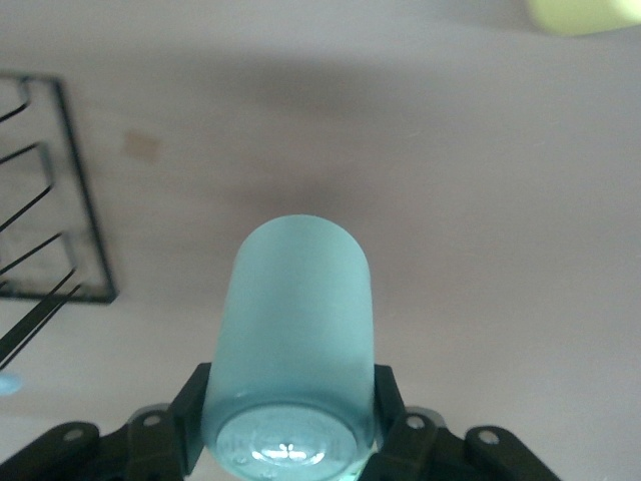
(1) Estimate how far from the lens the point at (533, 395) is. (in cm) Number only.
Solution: 49.3
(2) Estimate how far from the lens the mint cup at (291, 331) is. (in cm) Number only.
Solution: 12.3
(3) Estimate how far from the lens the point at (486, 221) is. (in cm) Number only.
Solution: 37.1
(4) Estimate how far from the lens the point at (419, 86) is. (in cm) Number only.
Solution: 31.1
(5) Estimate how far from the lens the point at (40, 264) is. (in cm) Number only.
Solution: 40.2
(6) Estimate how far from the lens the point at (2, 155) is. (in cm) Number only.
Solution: 34.4
